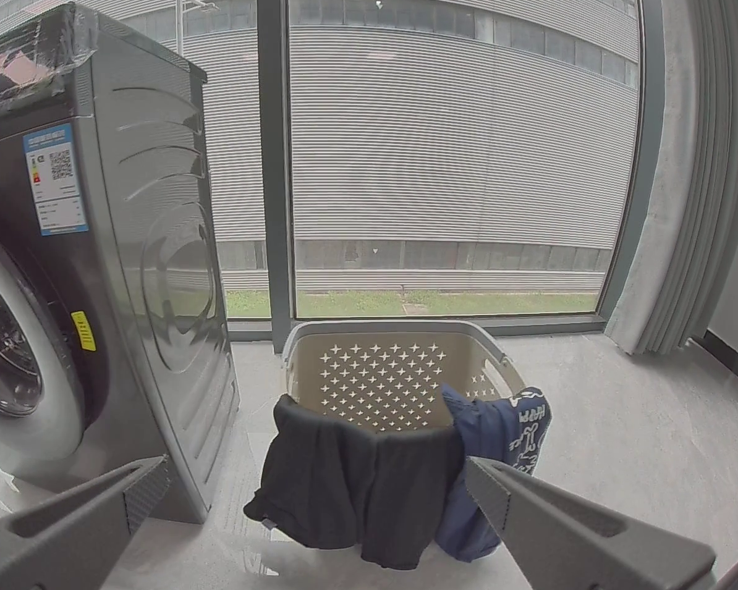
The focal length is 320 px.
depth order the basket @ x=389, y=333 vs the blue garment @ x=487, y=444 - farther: The basket.
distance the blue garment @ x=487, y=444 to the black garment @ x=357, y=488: 18.5 centimetres.
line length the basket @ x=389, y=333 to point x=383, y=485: 29.3 centimetres.
